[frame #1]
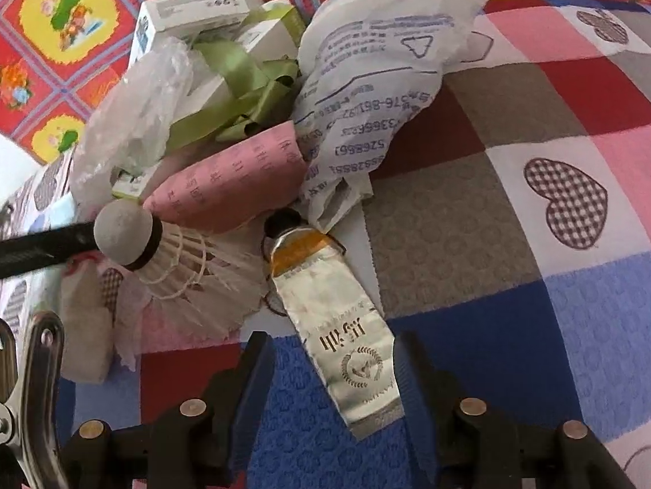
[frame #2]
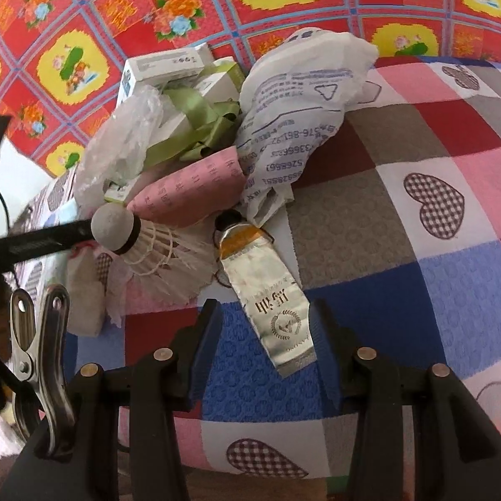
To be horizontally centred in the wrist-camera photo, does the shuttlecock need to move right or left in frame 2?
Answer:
Right
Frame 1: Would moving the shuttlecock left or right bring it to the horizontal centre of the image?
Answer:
Right
